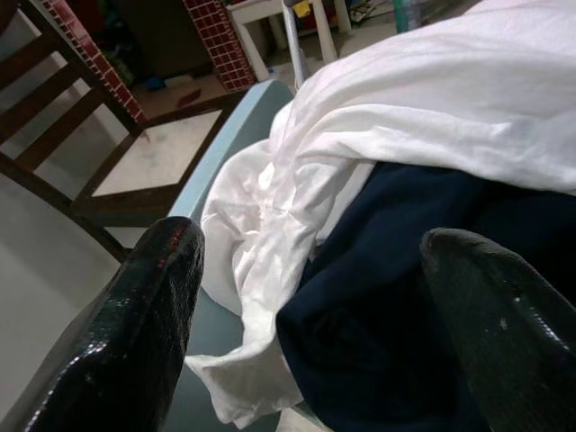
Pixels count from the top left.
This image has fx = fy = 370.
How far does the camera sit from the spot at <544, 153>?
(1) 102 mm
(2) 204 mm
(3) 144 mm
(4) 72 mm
(3) 144 mm
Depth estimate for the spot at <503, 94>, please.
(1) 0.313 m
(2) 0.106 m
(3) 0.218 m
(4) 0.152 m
(4) 0.152 m
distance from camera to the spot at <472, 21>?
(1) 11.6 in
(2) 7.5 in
(2) 7.5 in
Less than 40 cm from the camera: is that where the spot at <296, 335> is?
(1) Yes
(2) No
(1) Yes
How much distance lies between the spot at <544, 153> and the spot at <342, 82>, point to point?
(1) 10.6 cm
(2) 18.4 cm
(1) 10.6 cm
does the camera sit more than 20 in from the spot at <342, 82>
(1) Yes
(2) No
(2) No
